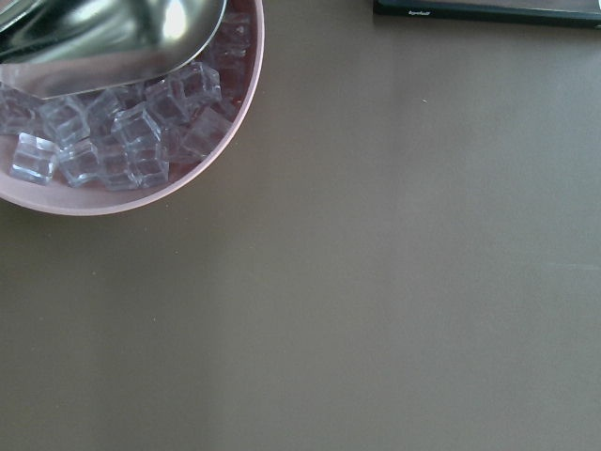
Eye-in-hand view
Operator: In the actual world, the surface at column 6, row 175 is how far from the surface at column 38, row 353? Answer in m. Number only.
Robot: 0.16
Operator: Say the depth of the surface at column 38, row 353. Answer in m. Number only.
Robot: 0.34
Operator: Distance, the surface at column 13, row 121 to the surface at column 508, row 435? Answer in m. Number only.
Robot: 0.43
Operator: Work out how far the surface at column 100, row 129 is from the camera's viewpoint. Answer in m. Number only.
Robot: 0.28
